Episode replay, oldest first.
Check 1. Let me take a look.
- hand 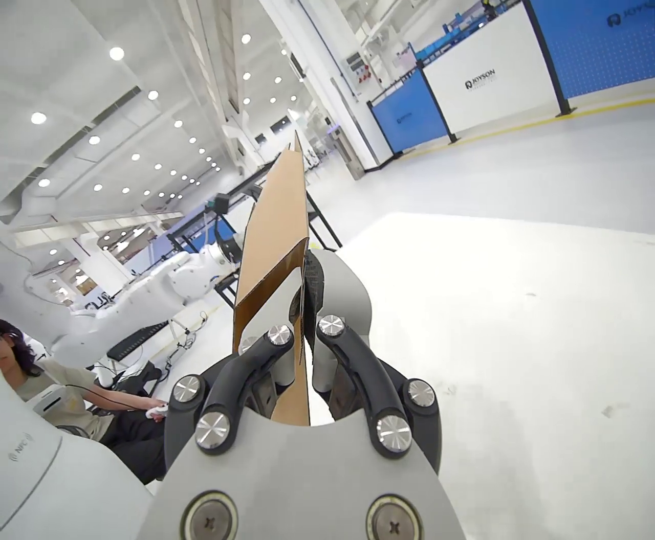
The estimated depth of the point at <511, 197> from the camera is 170.4 cm.
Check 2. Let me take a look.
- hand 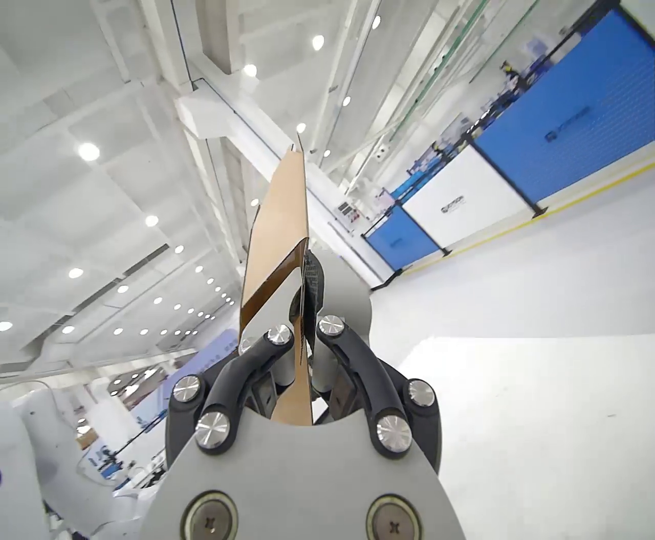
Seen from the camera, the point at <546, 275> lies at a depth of 170.2 cm.
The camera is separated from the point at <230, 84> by 283.5 cm.
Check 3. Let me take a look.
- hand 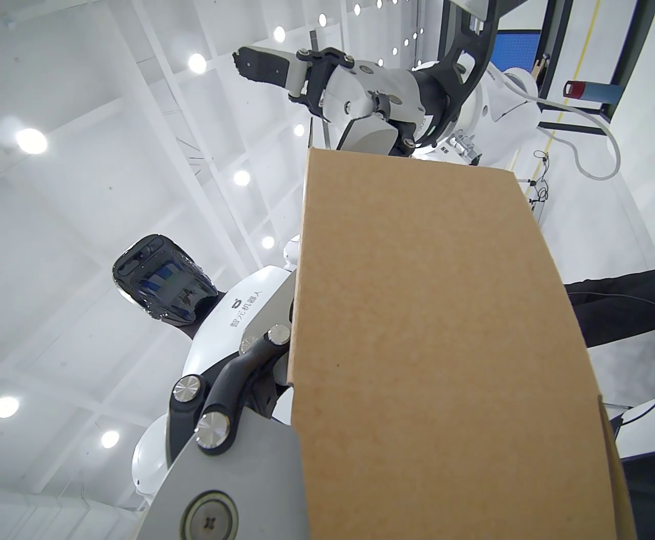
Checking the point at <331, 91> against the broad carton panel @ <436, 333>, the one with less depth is the broad carton panel @ <436, 333>.
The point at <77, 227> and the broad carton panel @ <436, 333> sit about 426.4 cm from each other.
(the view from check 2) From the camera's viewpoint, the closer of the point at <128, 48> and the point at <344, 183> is the point at <128, 48>.
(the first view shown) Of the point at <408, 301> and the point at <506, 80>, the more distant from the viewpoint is the point at <506, 80>.
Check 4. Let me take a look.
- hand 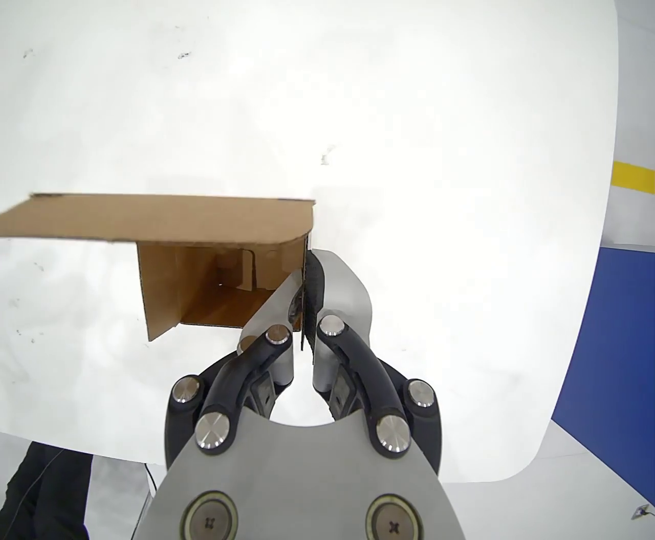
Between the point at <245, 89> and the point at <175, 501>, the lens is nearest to the point at <175, 501>.
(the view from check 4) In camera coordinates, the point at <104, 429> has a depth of 26.7 cm.
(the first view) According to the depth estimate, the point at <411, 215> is 71.1 cm from the camera.
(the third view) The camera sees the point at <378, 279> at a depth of 6.7 cm.
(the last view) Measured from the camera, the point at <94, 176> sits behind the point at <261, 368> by 15.6 cm.
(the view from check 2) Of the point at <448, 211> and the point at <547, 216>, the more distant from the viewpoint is the point at <448, 211>.
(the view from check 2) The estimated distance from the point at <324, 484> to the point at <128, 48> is 377.1 cm.
